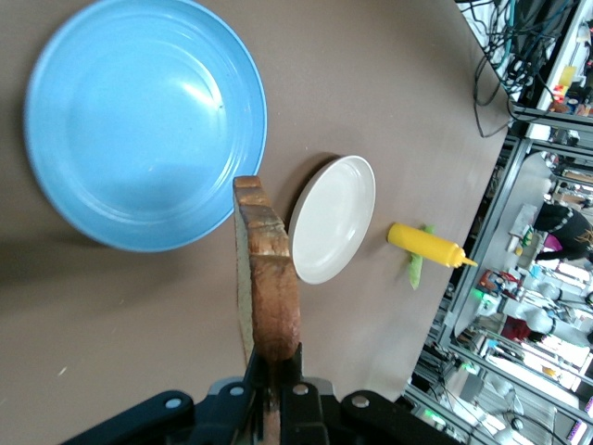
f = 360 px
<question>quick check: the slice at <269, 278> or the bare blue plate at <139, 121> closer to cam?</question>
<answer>The slice</answer>
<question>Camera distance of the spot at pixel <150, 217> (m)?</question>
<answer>Approx. 0.320 m</answer>
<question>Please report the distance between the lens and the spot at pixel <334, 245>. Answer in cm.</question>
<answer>Approx. 60.6 cm</answer>
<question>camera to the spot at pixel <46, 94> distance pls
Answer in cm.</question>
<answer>Approx. 22.9 cm</answer>
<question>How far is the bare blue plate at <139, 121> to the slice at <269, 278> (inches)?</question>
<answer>Approx. 8.7 in</answer>
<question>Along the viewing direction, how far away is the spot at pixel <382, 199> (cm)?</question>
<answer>Approx. 71.1 cm</answer>
